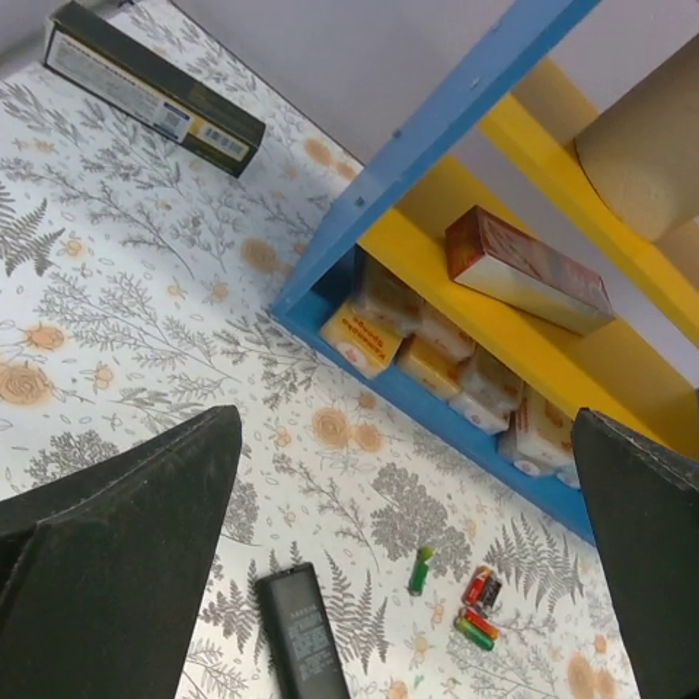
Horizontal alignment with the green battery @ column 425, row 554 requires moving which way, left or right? right
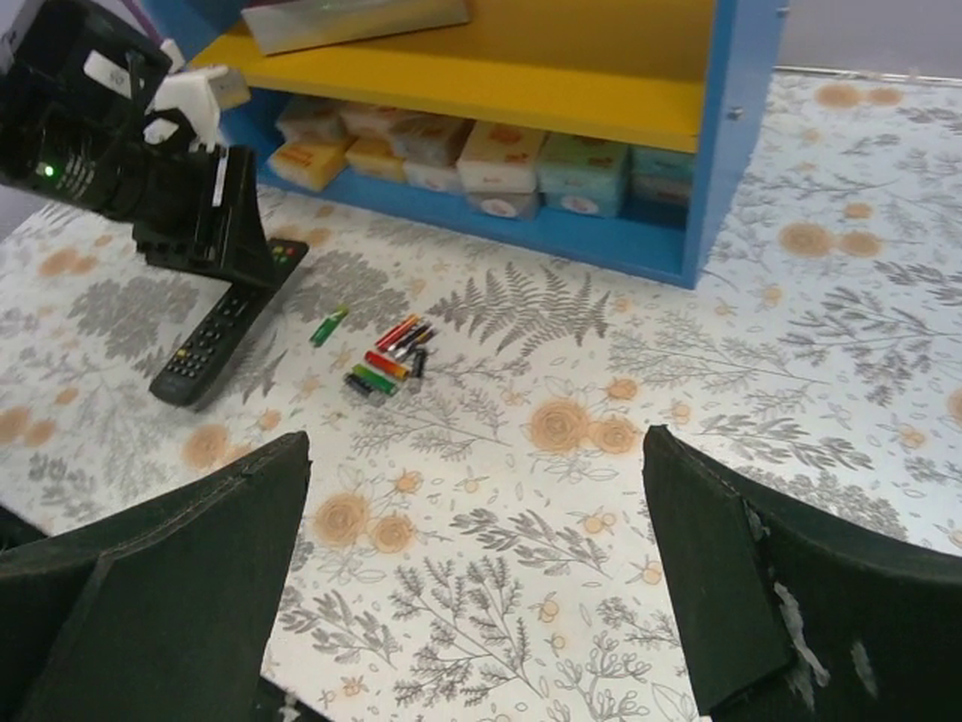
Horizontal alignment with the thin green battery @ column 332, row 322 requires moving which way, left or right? left
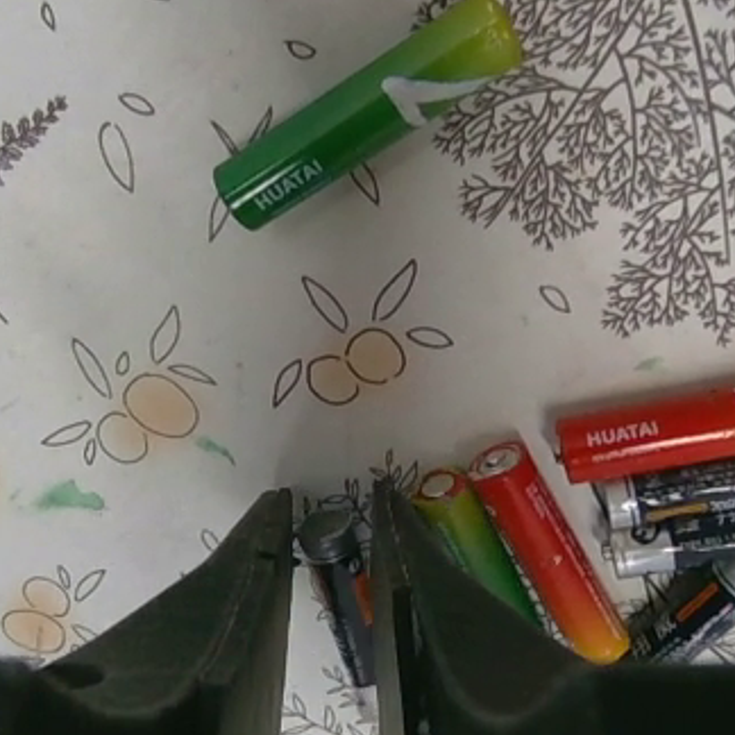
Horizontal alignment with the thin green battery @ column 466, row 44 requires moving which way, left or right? right
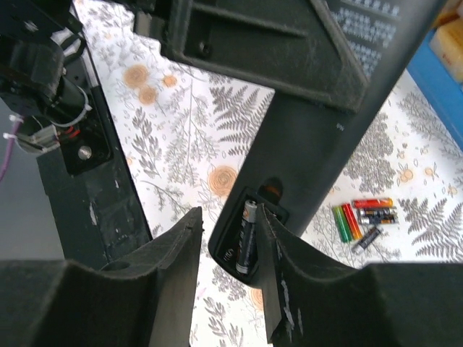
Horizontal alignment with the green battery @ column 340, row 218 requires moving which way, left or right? right
